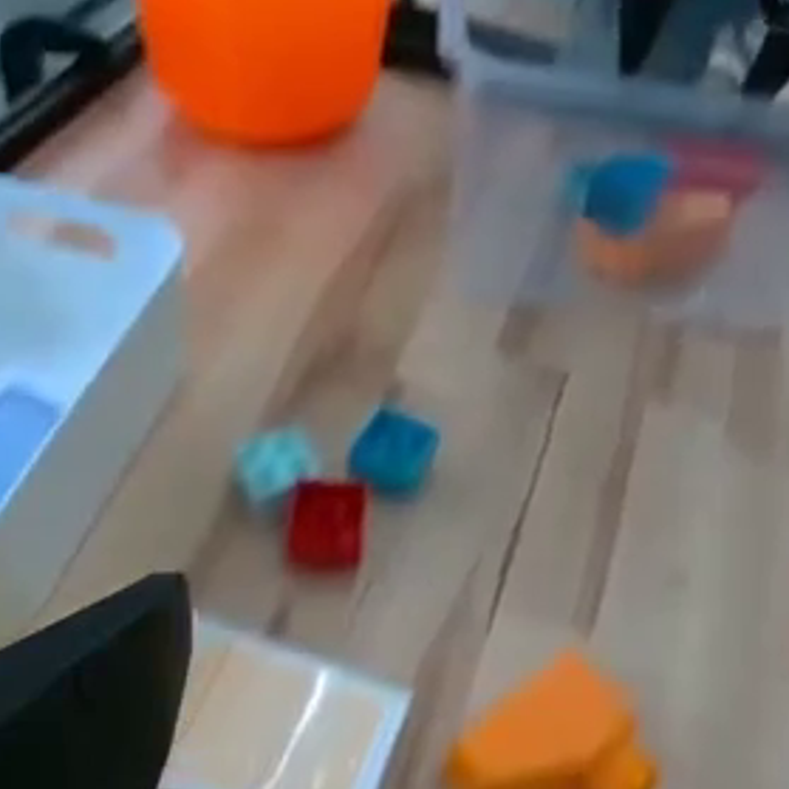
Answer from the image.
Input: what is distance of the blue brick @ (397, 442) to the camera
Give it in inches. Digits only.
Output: 16.7
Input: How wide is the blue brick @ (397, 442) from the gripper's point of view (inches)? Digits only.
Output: 1.4
